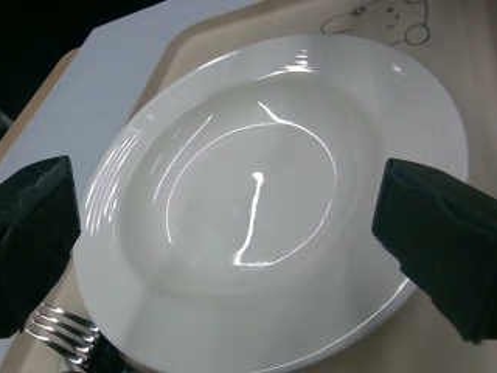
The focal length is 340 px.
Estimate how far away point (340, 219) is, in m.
0.17
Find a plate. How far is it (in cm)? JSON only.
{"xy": [239, 275], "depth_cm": 18.3}
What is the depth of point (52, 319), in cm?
22.5
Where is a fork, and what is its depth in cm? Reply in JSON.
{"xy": [67, 331], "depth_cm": 21.4}
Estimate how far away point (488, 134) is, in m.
0.16
